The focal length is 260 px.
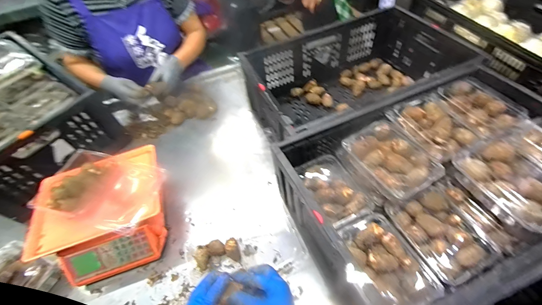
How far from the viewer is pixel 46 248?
57.0cm

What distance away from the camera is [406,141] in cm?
54.6

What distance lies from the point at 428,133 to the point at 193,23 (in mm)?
901

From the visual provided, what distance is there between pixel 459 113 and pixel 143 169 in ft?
2.51

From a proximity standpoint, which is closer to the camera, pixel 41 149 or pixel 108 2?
pixel 41 149

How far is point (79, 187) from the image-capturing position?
1.989ft

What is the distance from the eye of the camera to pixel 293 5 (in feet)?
8.40

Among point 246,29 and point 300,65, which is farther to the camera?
point 246,29

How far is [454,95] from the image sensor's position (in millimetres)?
604

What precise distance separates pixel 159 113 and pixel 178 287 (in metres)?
0.59

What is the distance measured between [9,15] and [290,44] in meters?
2.20

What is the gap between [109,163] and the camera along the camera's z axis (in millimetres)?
656

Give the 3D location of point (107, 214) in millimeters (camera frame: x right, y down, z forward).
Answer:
(-373, 141, 592)

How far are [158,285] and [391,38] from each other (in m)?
1.03

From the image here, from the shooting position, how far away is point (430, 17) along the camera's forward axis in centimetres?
93.5

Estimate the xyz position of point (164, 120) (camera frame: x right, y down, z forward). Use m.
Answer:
(-0.373, -0.111, 0.915)

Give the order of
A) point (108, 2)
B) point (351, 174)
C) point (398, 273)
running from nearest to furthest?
point (398, 273), point (351, 174), point (108, 2)

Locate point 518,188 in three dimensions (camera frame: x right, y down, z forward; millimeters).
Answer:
(446, 65, 456)

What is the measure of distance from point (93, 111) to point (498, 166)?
1.01 metres

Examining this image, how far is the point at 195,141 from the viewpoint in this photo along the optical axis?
34.90 inches

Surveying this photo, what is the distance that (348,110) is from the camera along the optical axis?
61.0 cm

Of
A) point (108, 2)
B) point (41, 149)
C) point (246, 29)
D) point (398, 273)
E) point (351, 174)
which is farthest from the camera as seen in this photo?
point (246, 29)
